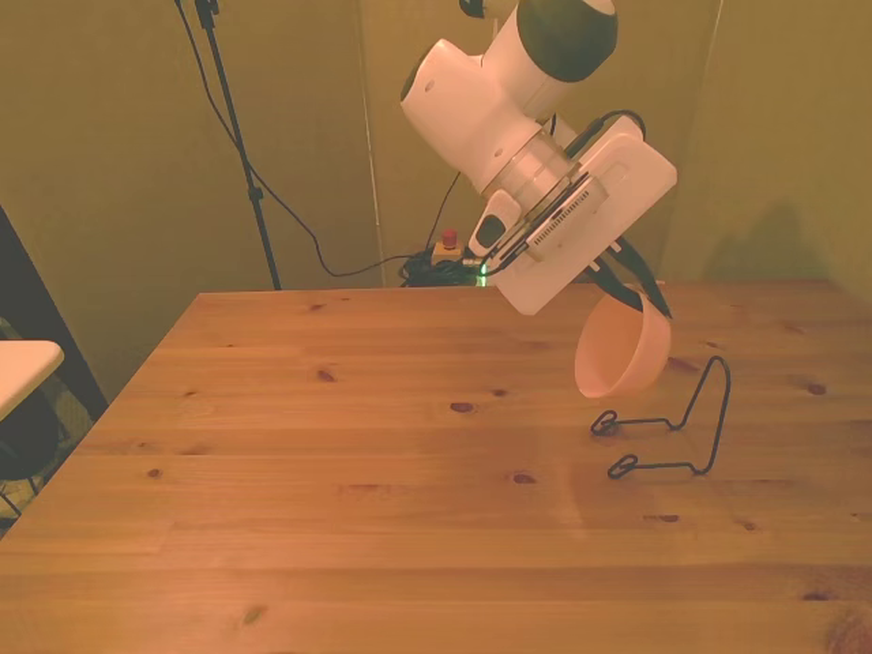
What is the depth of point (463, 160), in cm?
51.1
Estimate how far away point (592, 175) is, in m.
0.51
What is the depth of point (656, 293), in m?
0.53
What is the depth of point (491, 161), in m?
0.50
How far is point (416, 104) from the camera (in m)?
0.50
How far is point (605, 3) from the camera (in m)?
0.47
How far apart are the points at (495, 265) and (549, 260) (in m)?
0.05
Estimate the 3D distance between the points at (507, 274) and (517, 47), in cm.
21.3
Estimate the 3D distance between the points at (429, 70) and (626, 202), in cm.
21.8
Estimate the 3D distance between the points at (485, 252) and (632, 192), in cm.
14.7
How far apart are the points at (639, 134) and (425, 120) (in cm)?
19.9
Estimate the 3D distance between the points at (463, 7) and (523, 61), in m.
0.43
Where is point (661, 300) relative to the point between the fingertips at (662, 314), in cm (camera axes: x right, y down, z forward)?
-0.7, -1.3, -1.4
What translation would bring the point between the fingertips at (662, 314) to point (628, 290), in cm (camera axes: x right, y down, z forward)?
-3.9, -2.3, -1.1
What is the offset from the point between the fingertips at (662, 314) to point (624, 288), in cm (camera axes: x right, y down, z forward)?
-4.3, -2.6, -1.1
